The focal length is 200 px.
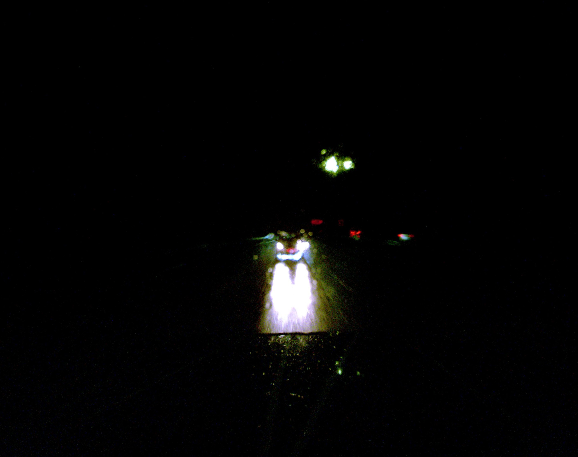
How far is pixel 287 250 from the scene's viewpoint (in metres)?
11.1

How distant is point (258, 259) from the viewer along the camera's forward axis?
38.5ft

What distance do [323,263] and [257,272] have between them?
3.35m

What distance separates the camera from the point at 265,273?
8031mm

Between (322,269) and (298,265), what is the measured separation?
146 centimetres

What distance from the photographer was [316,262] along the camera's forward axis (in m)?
10.1

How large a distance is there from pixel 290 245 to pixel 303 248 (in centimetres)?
76

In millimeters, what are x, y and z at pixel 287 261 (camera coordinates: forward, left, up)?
(10980, 168, -1665)

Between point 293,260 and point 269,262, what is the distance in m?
1.30

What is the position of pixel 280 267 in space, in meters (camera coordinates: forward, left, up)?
(10.93, 0.52, -1.96)

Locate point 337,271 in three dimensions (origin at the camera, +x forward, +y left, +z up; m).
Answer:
(8.00, -1.87, -1.61)

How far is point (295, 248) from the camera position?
1164cm

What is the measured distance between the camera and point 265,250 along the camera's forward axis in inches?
660

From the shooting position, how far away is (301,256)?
1186 cm

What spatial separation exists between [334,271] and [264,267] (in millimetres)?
3223

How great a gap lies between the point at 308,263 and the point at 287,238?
226cm

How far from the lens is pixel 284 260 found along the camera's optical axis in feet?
36.3

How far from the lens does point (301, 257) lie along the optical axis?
12.0 m
